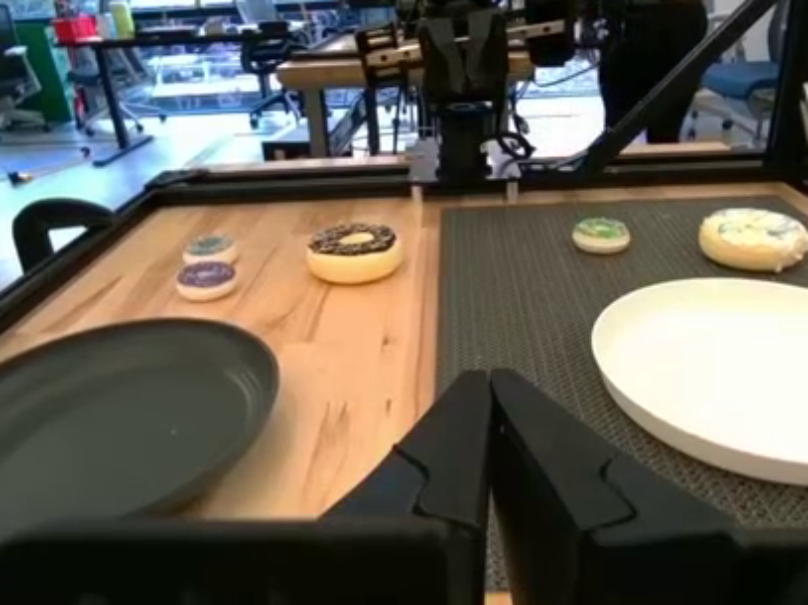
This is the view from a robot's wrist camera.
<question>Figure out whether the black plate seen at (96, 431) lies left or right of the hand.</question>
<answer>To bring the tool in line with the black plate seen at (96, 431), nudge it left.</answer>
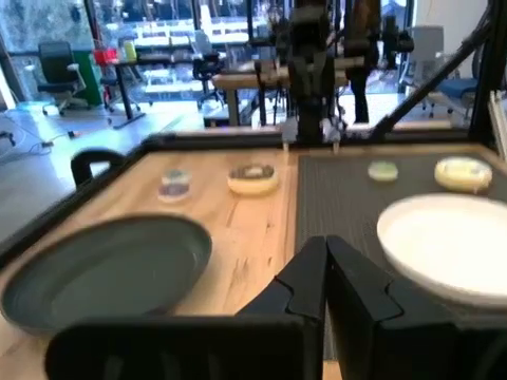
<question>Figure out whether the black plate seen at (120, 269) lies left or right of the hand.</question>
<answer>To bring the tool in line with the black plate seen at (120, 269), nudge it left.</answer>
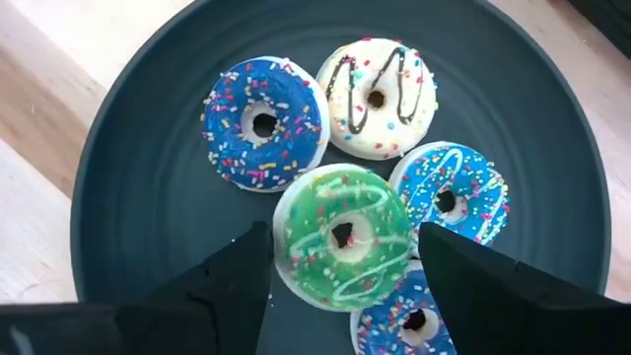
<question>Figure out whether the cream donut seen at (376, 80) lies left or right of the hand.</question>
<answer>To bring the tool in line with the cream donut seen at (376, 80), nudge it right.</answer>
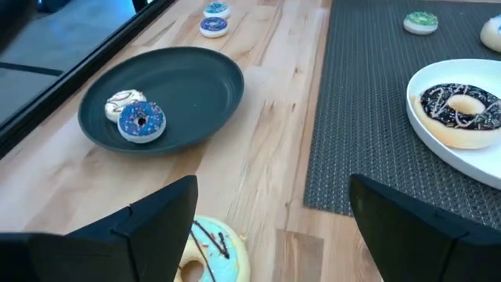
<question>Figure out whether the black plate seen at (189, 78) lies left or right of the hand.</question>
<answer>To bring the tool in line with the black plate seen at (189, 78), nudge it left.</answer>
